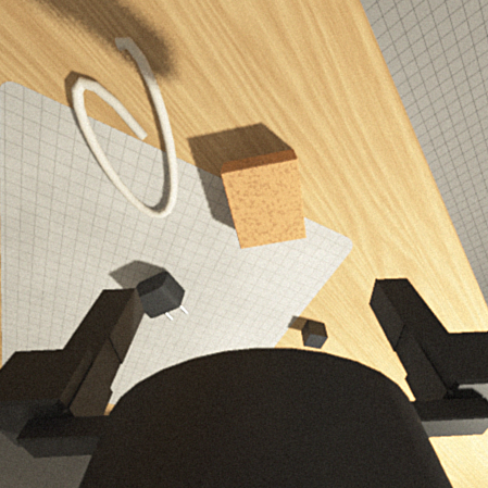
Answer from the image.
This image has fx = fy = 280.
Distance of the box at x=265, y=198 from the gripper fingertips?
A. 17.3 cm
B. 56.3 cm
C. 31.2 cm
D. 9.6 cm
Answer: D.
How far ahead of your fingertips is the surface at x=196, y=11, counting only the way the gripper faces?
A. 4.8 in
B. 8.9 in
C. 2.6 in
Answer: A.
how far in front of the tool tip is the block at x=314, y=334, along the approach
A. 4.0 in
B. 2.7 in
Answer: A.
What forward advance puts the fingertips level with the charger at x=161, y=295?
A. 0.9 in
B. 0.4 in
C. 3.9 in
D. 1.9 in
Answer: C.
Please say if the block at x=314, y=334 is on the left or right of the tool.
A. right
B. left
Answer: A.
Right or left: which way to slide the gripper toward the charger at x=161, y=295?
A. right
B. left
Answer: B.
